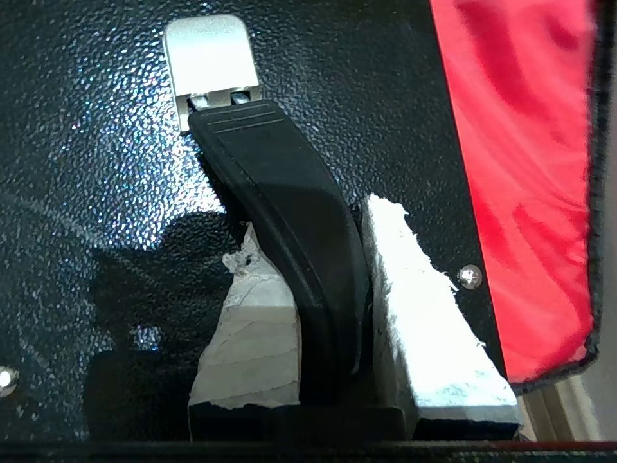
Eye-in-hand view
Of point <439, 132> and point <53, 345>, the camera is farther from point <439, 132>.
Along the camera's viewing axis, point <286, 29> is 0.129 metres out.
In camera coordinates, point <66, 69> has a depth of 0.113 metres.
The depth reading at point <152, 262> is 0.117 metres.
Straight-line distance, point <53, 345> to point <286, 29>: 0.114 metres.
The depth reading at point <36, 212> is 0.110 metres.
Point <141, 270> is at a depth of 0.116 metres.
